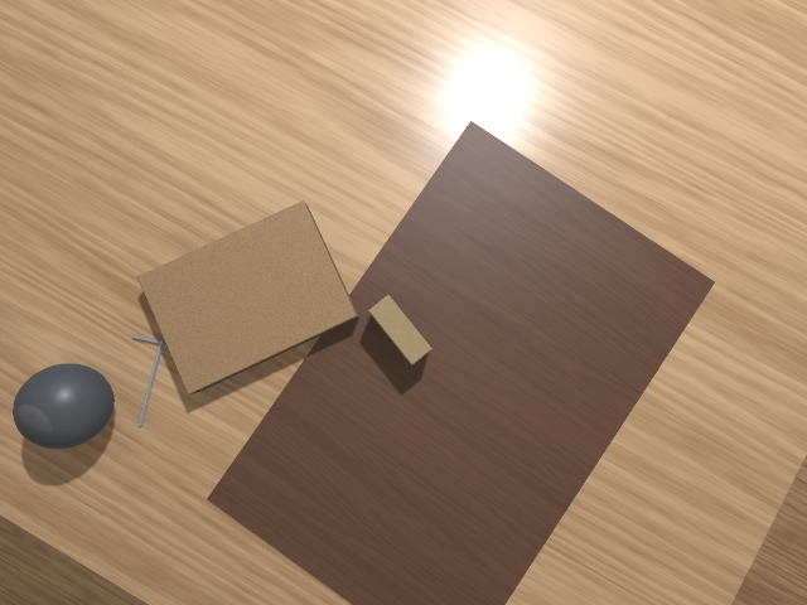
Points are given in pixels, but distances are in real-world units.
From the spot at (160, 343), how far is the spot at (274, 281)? approx. 11.6 cm
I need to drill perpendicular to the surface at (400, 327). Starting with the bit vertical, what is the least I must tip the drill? approx. 0 deg
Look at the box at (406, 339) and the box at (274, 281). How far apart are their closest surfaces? approx. 1.1 cm
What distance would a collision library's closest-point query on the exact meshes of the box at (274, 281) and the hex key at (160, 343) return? approx. 1.0 cm
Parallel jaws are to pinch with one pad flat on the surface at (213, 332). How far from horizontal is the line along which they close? approx. 90 deg
